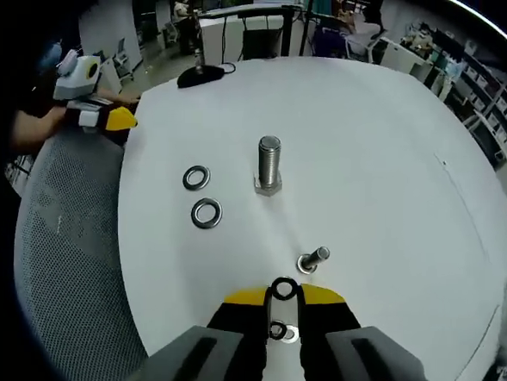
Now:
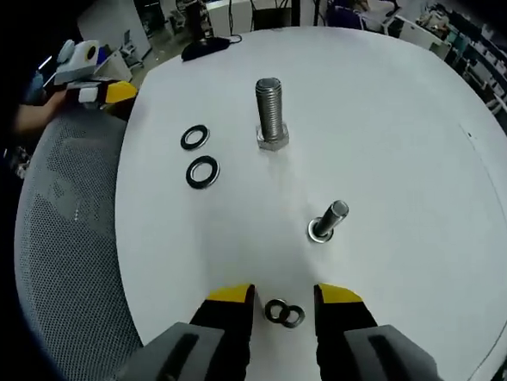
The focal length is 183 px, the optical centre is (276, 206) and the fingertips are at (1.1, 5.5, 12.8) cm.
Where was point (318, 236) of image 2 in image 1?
[305, 268]
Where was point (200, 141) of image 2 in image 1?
[202, 182]
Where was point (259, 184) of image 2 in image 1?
[257, 226]
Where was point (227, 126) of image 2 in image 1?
[226, 168]
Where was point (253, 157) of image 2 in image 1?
[250, 199]
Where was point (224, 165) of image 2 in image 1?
[225, 207]
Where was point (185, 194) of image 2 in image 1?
[191, 232]
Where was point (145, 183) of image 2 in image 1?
[149, 217]
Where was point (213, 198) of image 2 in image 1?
[217, 237]
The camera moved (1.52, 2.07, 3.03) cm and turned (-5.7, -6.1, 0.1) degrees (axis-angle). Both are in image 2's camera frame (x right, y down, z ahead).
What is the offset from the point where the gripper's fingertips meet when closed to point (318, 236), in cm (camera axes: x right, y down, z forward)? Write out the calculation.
In image 1: (305, 268)
Lens distortion: too large to triangulate
Depth ≈ 13.4 cm
Right of the camera ≈ 3.2 cm
Down from the camera ≈ 2.3 cm
From the fingertips = (right, down, depth) - fingertips = (3.2, 2.3, 13.4) - (1.1, 5.5, 12.8) = (2.1, -3.2, 0.6) cm
Between the fingers? no
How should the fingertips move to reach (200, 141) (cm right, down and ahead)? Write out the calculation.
In image 1: (202, 182)
Lens distortion: too large to triangulate
Depth ≈ 17.6 cm
Right of the camera ≈ -8.1 cm
Down from the camera ≈ -6.9 cm
From the fingertips = (right, down, depth) - fingertips = (-8.1, -6.9, 17.6) - (1.1, 5.5, 12.8) = (-9.2, -12.4, 4.8) cm
Between the fingers? no
